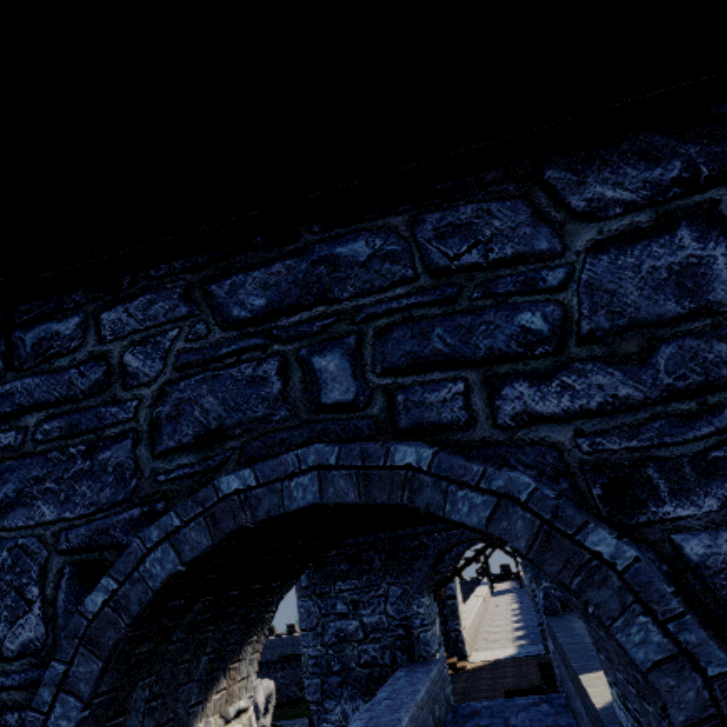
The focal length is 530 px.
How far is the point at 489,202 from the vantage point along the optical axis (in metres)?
3.06

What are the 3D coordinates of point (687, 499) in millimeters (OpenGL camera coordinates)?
(1431, -602, -2341)

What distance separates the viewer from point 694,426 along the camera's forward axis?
243cm

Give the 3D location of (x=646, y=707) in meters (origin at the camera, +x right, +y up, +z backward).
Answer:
(1.31, -1.60, -2.44)

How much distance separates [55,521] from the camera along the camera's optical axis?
3.11 meters

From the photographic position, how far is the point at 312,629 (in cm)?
1387

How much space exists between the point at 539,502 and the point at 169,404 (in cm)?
213

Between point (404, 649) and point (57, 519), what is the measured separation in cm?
1218

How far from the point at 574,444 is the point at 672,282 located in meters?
0.96

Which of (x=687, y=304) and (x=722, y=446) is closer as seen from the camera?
(x=722, y=446)

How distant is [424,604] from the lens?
1335 cm

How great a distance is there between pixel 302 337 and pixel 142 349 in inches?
41.9

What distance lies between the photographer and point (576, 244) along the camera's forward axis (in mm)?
2852

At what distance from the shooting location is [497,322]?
2.82m

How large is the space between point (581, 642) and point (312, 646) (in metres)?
7.59

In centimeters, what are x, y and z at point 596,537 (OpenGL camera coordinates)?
(101, -76, -229)

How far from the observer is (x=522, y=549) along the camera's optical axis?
235 cm

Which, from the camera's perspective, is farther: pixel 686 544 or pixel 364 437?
pixel 364 437

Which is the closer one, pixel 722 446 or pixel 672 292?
pixel 722 446

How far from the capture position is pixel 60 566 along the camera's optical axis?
3.00 m

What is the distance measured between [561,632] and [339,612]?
6.05 metres

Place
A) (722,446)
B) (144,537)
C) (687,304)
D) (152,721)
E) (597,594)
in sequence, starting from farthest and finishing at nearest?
(152,721) → (144,537) → (687,304) → (722,446) → (597,594)

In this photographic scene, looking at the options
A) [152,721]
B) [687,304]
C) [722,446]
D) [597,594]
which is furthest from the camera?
[152,721]
